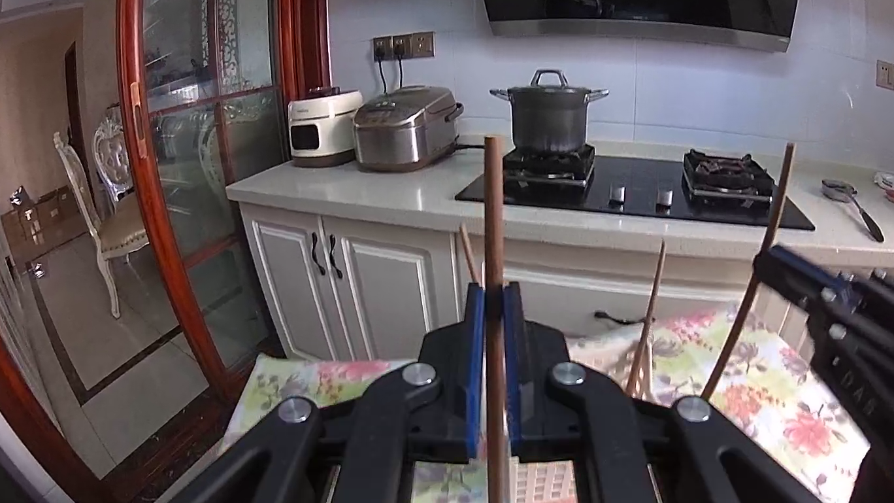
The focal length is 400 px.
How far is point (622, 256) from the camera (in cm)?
74.9
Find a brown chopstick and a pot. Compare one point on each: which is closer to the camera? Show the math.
Brown chopstick: pixel (646, 326), depth ≈ 34.0 cm
Pot: pixel (548, 116), depth ≈ 92.4 cm
Compare the depths: 34.0 < 92.4
Answer: brown chopstick
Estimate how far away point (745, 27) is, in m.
0.898
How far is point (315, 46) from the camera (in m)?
1.430
